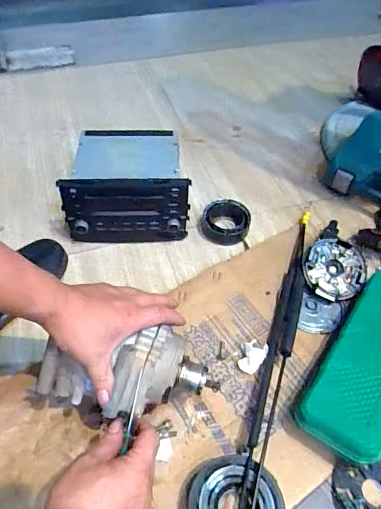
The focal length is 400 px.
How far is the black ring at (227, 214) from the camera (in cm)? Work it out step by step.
Opposite edges: (199, 222), (250, 222)
True size ≈ 9.9 cm
Size in the image = 250 − 199 = 51 px
Distance from the camera = focal length × true size ÷ size in the image = 400 × 9.9 ÷ 51 = 77.6 cm
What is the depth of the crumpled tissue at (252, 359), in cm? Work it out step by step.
Opposite edges: (255, 339), (243, 372)
True size ≈ 5.1 cm
Size in the image = √((255 − 243)² + (372 − 339)²) = 35 px
Distance from the camera = focal length × true size ÷ size in the image = 400 × 5.1 ÷ 35 = 58.3 cm
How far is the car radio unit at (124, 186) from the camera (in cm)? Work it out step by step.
Opposite edges: (56, 183), (191, 183)
True size ≈ 24.9 cm
Size in the image = 191 − 56 = 135 px
Distance from the camera = focal length × true size ÷ size in the image = 400 × 24.9 ÷ 135 = 73.8 cm
